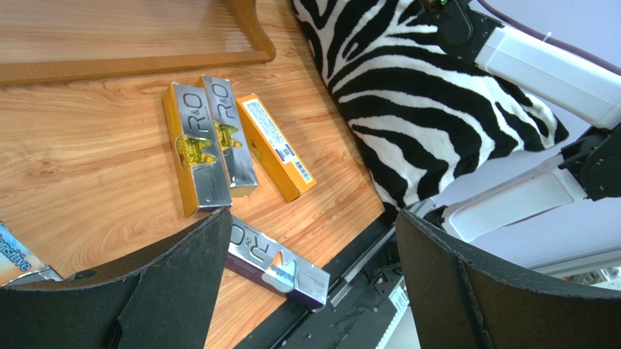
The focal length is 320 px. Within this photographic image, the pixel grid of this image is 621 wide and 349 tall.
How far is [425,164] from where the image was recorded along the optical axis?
65.8 cm

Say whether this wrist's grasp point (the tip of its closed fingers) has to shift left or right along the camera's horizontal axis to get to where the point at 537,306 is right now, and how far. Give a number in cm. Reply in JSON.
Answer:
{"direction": "right", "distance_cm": 4.1}

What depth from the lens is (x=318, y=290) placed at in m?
0.439

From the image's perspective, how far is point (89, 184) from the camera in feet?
1.135

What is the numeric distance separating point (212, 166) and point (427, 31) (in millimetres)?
517

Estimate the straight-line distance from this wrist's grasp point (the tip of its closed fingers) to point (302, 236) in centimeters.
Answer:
37.6

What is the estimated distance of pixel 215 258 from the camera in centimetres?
12.3

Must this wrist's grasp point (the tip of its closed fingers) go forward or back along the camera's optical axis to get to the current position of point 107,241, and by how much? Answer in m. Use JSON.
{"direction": "forward", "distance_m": 0.184}

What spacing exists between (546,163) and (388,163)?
0.289m

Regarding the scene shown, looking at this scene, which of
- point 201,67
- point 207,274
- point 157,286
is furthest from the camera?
point 201,67

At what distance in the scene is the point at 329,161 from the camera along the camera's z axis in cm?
65.4

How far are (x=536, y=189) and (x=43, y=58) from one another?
65.8 cm

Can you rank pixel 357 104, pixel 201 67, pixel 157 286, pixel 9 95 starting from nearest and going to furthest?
pixel 157 286 < pixel 9 95 < pixel 201 67 < pixel 357 104

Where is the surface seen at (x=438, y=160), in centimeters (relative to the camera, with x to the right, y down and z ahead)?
(25.7, -3.6, 65.2)

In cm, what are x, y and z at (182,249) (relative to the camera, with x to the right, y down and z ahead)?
(-3.9, 2.1, 9.3)

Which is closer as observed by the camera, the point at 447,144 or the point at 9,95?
the point at 9,95

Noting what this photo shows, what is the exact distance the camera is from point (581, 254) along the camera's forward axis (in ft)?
2.347

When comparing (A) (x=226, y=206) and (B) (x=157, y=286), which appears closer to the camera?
(B) (x=157, y=286)

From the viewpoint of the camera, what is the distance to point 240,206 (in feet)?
1.521

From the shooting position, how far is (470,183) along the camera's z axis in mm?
767

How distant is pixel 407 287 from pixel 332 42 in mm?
679

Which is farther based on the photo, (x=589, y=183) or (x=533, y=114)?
(x=533, y=114)

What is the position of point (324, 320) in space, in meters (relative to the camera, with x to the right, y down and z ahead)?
(0.015, 0.213, 0.469)

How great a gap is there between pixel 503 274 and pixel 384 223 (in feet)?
2.062

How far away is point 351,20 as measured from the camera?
0.677m

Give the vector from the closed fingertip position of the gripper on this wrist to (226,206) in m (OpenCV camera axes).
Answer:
(-0.113, 0.018, 0.253)

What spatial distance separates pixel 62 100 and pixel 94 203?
0.134m
